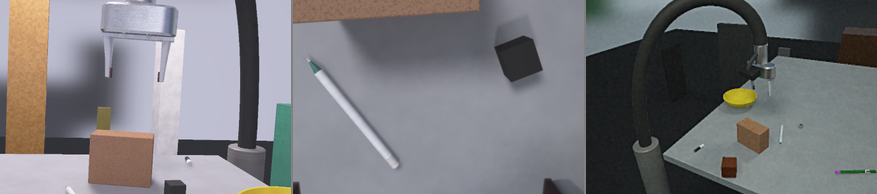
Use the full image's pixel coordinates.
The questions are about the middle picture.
The block at (518, 58) right of the gripper?

Yes.

How far to go forward till I'm level with the pen, in inches? Reply in plain English.

The remaining forward travel before the fingers are even with the pen is 6.8 inches.

From the wrist camera, does the pen show up left or right of the gripper? Reply in plain English.

From the hand's current position, the pen is to the left.

Along the gripper's forward direction, how far do the fingertips have left to the block at (518, 58), in inches? Reply in plain English.

Along where the gripper points, the separation between its tips and the block at (518, 58) is 5.9 inches.

Does the hand have to go higher or lower in its camera image to point at the block at (518, 58)? Reply in plain English.

To aim directly at the block at (518, 58), the end effector must shift, in its own camera frame, up.

